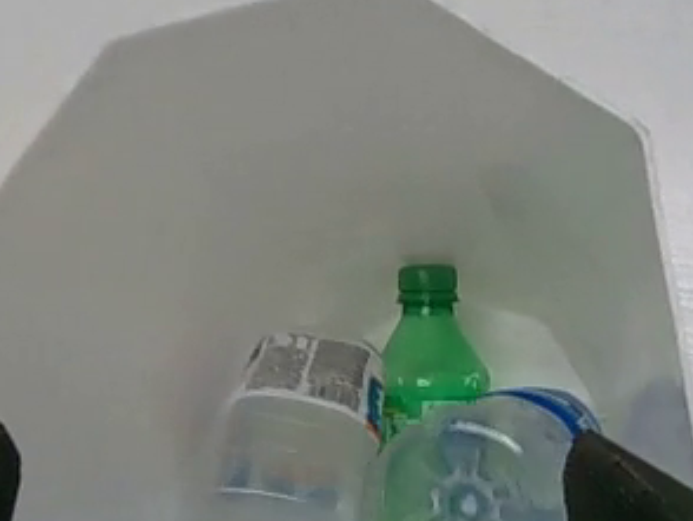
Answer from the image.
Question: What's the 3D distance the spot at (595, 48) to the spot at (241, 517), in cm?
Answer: Approx. 34.6cm.

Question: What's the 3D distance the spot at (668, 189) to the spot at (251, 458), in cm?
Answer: Approx. 28.5cm.

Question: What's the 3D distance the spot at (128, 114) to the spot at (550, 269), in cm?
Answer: Approx. 23.6cm.

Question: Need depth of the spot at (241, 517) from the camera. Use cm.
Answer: Approx. 33.1cm.

